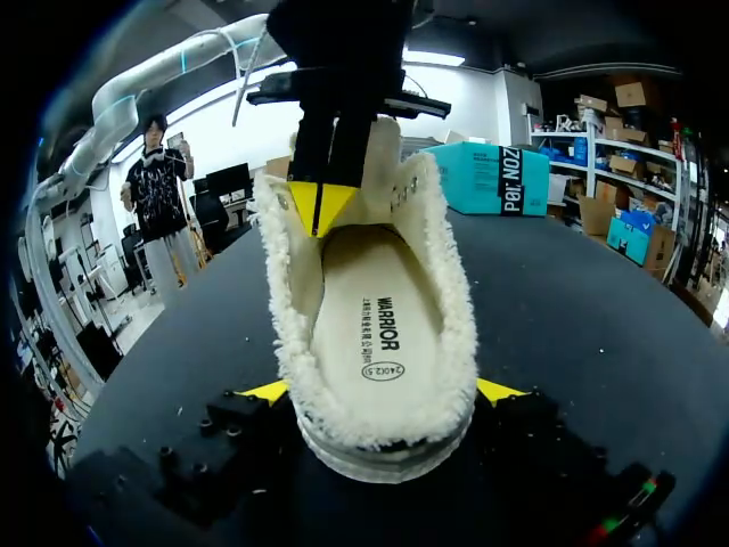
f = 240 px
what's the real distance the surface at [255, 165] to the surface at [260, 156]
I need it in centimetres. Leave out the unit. 13.8
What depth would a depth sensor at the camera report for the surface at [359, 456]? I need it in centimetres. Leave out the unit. 6.0
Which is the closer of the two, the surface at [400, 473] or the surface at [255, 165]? surface at [400, 473]
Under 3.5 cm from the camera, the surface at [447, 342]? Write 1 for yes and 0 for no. 0
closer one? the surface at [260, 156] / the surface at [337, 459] surface at [337, 459]
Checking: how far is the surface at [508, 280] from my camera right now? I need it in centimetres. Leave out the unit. 20.0
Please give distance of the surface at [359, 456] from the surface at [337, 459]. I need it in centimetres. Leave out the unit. 0.8
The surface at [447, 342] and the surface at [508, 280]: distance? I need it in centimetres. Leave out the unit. 16.0
